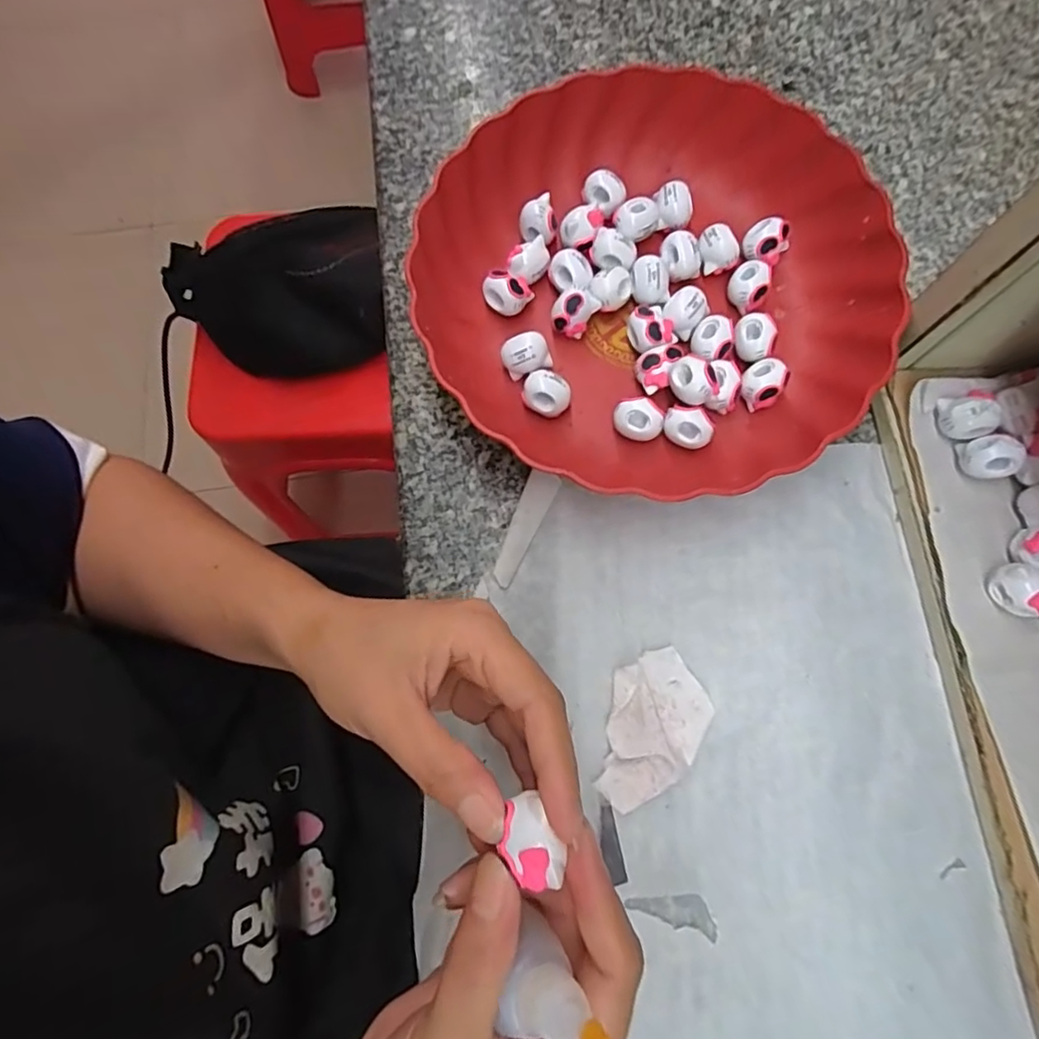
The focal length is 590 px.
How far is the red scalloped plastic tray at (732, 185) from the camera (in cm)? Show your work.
Edge pixels: (407, 281), (905, 281)
Physical size ≈ 26.9 cm
Size in pixels = 905 - 407 = 498 px
Distance from the camera = focal length · physical size / size in pixels = 590 · 26.9 / 498 = 31.9 cm
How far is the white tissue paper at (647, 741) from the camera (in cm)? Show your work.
Edge pixels: (661, 648), (633, 810)
Physical size ≈ 7.7 cm
Size in pixels = √((661 - 633)² + (810 - 648)²) = 164 px
Distance from the camera = focal length · physical size / size in pixels = 590 · 7.7 / 164 = 27.7 cm
